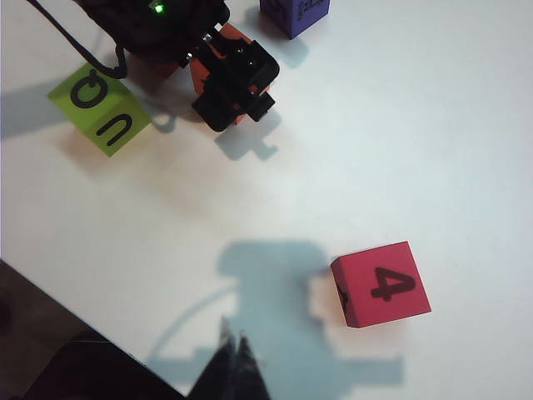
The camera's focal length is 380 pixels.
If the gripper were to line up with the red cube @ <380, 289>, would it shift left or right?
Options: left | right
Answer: right
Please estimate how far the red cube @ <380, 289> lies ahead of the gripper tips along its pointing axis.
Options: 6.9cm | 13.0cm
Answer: 13.0cm
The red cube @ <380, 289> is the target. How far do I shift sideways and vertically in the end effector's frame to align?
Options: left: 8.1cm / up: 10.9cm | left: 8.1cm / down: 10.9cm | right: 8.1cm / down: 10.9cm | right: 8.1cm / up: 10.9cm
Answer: right: 8.1cm / down: 10.9cm
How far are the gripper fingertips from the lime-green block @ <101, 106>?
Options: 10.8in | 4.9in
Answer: 10.8in
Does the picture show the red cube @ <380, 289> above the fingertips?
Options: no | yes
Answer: yes
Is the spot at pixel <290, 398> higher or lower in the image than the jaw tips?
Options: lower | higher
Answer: lower
